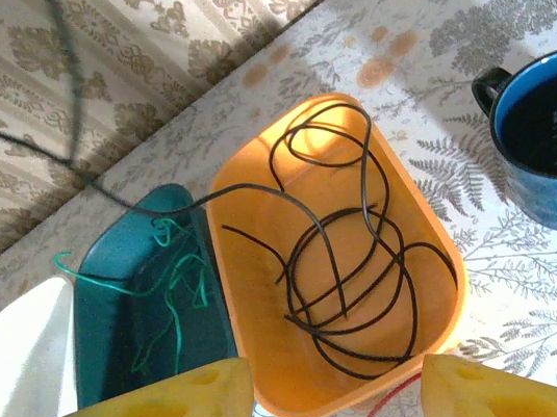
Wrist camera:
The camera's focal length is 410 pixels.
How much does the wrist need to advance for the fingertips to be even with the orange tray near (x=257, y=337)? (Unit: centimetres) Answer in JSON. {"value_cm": 16.9}
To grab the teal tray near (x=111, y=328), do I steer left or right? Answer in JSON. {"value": "left"}
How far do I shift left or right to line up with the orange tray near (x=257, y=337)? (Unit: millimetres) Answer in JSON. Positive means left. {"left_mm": 55}
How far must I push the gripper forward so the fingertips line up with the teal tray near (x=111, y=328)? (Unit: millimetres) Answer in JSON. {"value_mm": 259}
